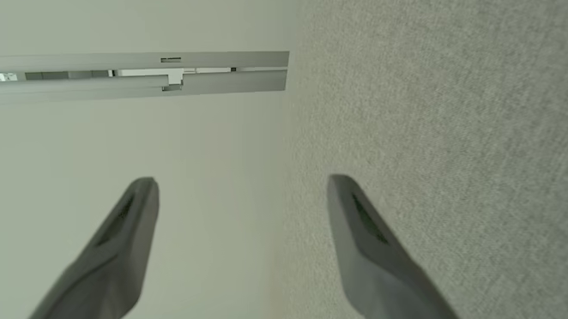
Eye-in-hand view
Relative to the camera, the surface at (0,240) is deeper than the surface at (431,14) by 0.664 m.
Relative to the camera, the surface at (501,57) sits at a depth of 0.158 m.
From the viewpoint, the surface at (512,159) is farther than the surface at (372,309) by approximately 0.075 m.
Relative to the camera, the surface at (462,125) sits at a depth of 0.180 m.
